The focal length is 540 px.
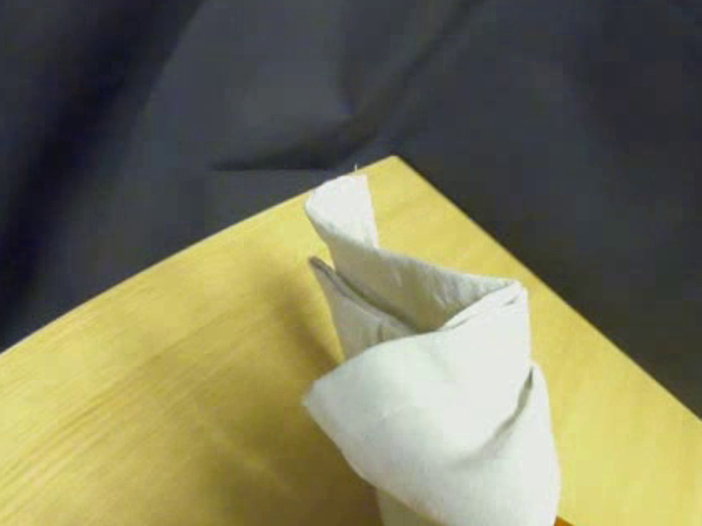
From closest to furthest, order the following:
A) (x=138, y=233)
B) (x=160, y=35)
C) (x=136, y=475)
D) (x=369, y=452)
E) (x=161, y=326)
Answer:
(x=369, y=452) < (x=136, y=475) < (x=161, y=326) < (x=160, y=35) < (x=138, y=233)

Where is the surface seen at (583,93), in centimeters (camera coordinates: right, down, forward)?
(20.2, -18.2, 43.2)

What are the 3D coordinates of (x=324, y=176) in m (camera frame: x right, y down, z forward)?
(-0.032, -0.105, 0.570)

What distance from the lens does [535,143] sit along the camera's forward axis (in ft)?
1.604

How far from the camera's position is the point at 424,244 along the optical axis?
0.509 meters

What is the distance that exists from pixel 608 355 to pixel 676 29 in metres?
0.383

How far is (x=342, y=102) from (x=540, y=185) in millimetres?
225

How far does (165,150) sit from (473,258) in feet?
1.171

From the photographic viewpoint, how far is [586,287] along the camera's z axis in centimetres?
51.8

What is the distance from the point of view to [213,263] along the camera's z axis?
0.378 meters

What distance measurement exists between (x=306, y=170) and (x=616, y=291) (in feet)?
1.182

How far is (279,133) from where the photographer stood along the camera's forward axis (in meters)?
0.537

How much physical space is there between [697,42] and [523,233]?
28.6 cm

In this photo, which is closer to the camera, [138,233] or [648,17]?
[648,17]

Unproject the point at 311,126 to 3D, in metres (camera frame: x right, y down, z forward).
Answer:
(-0.047, -0.157, 0.534)

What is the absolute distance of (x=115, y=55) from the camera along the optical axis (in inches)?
17.07

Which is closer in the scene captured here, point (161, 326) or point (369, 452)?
point (369, 452)

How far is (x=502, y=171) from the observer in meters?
0.526

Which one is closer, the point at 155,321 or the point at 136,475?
the point at 136,475

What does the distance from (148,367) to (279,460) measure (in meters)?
0.099

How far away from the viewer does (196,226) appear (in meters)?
0.602

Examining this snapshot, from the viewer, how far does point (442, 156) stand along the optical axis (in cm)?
55.4

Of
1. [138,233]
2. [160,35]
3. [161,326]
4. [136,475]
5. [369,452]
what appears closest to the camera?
[369,452]
